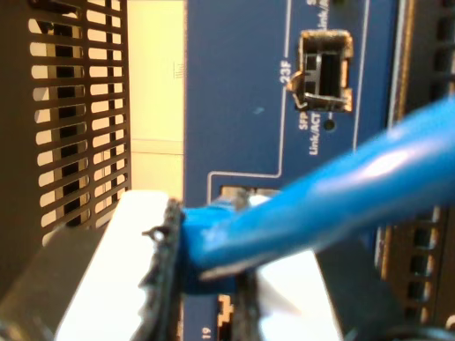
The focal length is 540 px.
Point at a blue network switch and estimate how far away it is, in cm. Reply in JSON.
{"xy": [249, 138], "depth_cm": 11.8}
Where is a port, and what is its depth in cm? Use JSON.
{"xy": [319, 88], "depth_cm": 11.2}
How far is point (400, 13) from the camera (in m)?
0.102
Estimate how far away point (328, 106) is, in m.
0.113
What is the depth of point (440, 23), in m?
0.097
